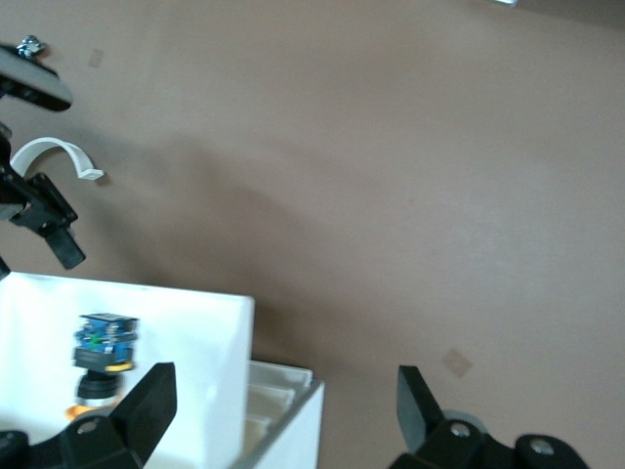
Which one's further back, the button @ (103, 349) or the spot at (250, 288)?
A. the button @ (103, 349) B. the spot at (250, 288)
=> B
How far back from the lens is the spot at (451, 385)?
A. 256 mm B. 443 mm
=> B
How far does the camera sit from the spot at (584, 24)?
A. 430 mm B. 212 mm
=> A
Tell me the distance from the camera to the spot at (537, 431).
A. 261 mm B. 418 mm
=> B
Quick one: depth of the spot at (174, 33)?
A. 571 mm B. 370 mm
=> A
